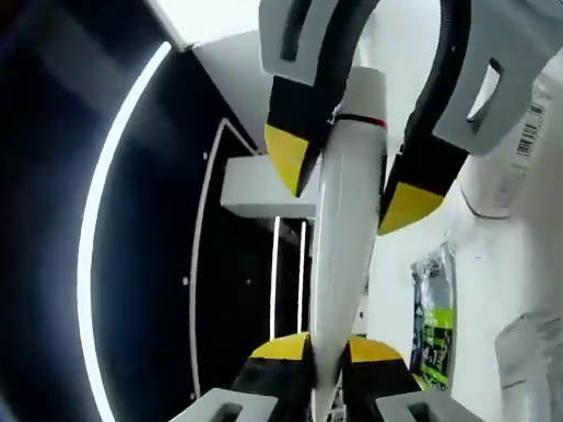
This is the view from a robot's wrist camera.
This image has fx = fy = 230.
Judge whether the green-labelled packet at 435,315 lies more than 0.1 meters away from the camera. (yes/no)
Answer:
Yes.
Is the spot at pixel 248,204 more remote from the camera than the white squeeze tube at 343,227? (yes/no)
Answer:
Yes.
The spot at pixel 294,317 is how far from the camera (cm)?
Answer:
533.1 centimeters.
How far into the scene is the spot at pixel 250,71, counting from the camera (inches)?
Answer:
96.2 inches.
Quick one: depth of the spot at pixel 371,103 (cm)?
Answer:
8.6 centimeters.
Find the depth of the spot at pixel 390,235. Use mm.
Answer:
470 millimeters.
